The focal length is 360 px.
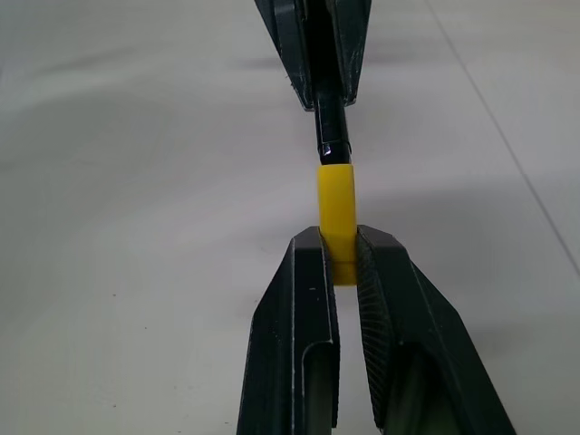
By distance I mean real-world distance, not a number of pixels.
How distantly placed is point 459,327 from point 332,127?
6.2 centimetres

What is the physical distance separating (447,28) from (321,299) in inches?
14.43

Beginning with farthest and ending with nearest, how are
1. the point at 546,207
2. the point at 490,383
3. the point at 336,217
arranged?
the point at 546,207
the point at 336,217
the point at 490,383

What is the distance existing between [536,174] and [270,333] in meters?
0.28

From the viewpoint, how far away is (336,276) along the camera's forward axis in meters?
0.09

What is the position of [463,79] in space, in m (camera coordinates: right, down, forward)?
(0.154, -0.119, 0.305)

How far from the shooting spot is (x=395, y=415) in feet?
0.22

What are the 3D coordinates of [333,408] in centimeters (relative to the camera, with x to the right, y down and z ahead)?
(0.8, 3.4, 6.3)

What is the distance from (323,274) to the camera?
7.1 centimetres

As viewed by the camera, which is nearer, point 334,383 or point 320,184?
point 334,383

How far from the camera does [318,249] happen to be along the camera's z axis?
0.254ft

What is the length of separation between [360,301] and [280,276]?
0.85 inches

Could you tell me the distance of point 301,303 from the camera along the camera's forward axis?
0.07m

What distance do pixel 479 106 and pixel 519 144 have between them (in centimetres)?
4.4

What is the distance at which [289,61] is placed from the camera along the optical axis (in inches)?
4.15

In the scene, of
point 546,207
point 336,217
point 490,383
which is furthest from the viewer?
point 546,207

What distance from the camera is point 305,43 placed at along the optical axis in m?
0.10

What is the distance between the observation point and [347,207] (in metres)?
0.09

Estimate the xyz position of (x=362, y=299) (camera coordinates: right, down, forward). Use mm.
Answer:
(17, 19, 81)

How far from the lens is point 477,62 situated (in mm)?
319

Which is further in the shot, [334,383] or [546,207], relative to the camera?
[546,207]

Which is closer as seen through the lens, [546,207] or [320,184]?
[320,184]
